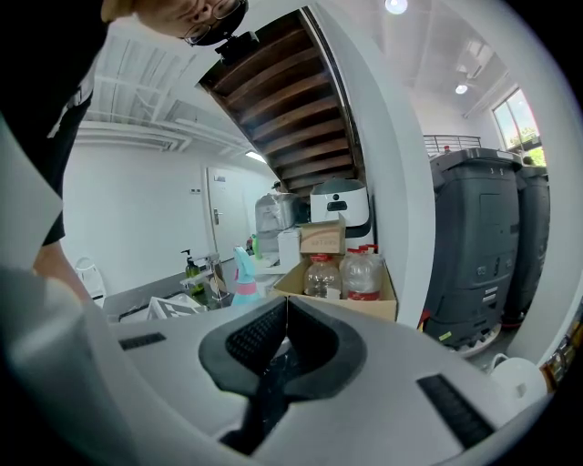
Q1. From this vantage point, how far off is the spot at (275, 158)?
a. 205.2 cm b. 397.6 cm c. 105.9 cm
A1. a.

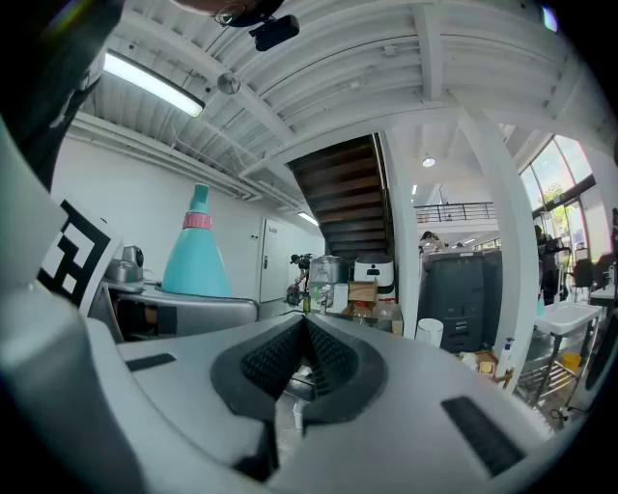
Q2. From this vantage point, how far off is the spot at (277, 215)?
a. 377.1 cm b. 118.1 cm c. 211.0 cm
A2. a.

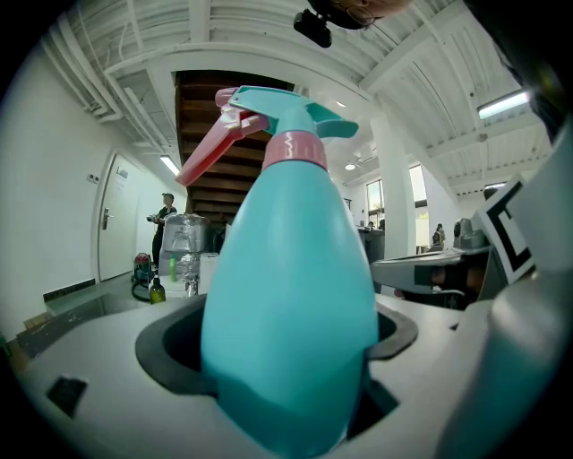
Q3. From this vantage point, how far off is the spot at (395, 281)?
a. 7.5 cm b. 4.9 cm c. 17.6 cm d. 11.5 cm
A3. d.

